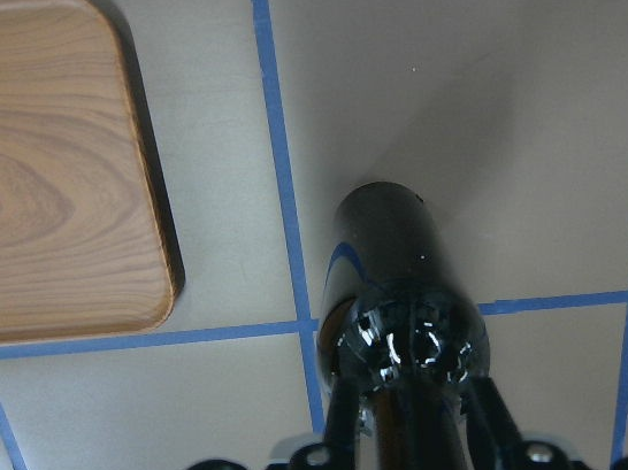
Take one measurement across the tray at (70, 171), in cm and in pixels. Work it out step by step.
True size ≈ 22.3 cm
Opposite edges: (92, 2), (92, 336)
Size in pixels = 336 - 2 = 334 px
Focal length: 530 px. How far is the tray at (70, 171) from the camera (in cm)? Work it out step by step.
Distance = focal length * true size / size in pixels = 530 * 22.3 / 334 = 35.4 cm
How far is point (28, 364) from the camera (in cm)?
39.1
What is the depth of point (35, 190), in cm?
34.3
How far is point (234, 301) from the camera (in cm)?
37.9
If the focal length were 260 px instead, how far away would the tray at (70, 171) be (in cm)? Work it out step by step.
Distance = focal length * true size / size in pixels = 260 * 22.3 / 334 = 17.4 cm
